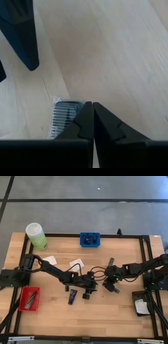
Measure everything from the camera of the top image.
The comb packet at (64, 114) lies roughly 3.1cm from the fingertips.
